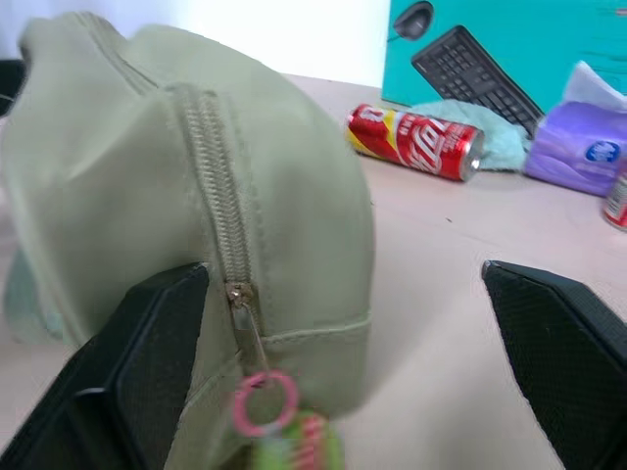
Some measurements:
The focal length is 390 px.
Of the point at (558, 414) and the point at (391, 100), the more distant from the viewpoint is the point at (391, 100).
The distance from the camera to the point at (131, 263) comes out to 91 mm.
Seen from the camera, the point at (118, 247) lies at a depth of 88 mm.
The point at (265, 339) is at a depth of 116 mm.
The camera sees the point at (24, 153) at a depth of 83 mm.
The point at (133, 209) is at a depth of 89 mm.
